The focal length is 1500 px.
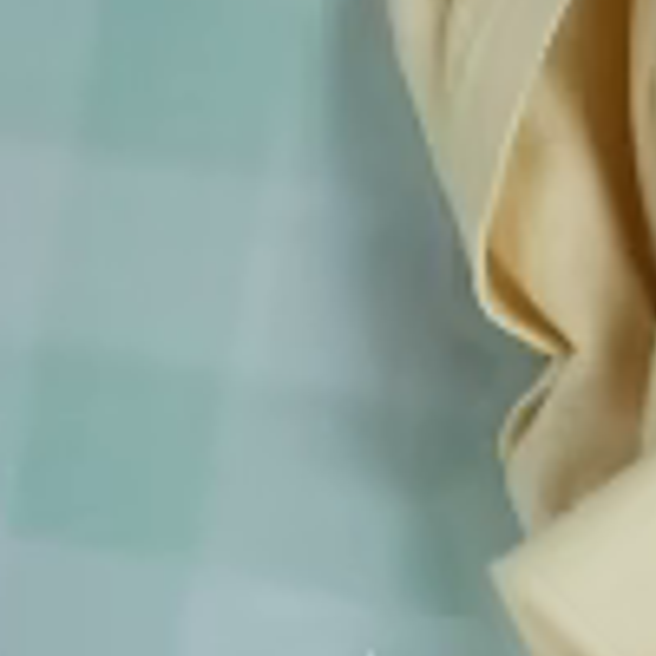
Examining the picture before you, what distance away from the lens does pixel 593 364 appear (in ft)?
0.834

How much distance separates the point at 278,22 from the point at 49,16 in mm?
46

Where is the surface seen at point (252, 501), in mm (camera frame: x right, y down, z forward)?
(-15, 35, 304)

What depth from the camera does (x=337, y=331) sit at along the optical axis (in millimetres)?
304

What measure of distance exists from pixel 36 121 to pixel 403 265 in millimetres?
79

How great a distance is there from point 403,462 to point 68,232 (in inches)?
3.22

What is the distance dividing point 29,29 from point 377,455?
0.111 meters

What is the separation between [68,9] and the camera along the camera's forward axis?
302 millimetres

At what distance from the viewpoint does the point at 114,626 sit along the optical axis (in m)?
0.304

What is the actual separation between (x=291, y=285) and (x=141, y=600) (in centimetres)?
7.1

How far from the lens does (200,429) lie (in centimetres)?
30.4

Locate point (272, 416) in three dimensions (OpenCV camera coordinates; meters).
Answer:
(-0.011, 0.018, 0.304)

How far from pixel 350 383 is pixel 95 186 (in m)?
0.065

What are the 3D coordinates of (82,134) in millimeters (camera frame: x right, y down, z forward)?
(-49, -39, 303)

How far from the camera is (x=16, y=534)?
30.3cm

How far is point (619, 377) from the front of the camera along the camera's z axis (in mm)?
254

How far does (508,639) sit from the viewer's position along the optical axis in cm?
30.6

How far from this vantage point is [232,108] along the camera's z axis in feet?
0.995
